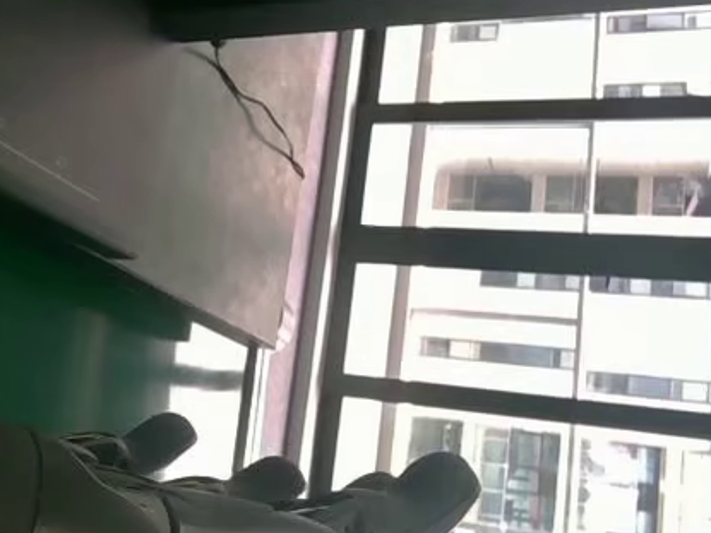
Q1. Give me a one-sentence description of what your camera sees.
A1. Your gripper's fingers are at the bottom of a tilted view of a grey surface with a dark cord on it, a green area to the left, and a large barred window looking out on a pale building.

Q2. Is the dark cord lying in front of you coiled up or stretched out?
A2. It is stretched out, with a few gentle bends.

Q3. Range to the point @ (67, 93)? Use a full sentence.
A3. Looking through the camera, the point @ (67, 93) is about 37.7 cm away.

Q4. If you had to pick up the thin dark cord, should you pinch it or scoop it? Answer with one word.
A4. Pinch

